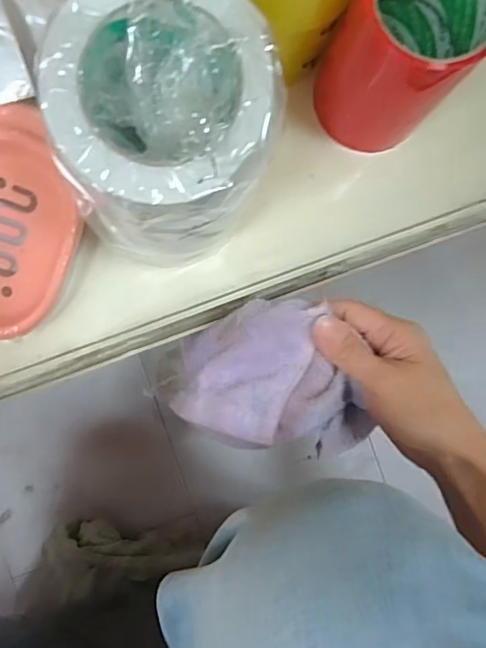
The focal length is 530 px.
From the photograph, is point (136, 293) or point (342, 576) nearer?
point (342, 576)

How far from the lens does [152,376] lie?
1.813 ft

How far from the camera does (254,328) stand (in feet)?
1.23

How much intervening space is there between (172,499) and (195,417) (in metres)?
0.20

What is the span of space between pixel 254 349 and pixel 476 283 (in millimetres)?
358

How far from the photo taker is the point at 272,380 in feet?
1.21

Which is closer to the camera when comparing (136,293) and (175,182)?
(175,182)

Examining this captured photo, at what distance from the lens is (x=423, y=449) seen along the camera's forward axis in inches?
13.41

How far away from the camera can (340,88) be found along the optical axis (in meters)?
0.40

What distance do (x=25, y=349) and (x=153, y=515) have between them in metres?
0.24

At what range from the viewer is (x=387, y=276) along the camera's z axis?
65.5cm

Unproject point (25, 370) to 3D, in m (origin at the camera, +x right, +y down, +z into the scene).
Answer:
(-0.171, 0.037, 0.404)

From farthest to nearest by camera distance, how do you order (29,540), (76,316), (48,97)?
(29,540) > (76,316) > (48,97)

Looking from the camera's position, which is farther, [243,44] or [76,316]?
[76,316]

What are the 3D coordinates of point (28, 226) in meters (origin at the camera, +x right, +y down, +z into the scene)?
(-0.159, -0.071, 0.387)

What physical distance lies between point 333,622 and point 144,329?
0.943ft

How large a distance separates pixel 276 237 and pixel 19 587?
0.44 meters

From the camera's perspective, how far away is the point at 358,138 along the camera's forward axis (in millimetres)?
422

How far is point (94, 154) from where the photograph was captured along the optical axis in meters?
0.26

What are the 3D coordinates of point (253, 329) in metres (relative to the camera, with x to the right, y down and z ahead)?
(0.006, 0.005, 0.377)

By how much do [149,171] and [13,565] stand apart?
45.8 centimetres

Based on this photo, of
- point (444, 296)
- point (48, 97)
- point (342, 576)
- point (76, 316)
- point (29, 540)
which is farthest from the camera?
point (444, 296)

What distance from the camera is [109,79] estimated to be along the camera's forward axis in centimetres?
28.5
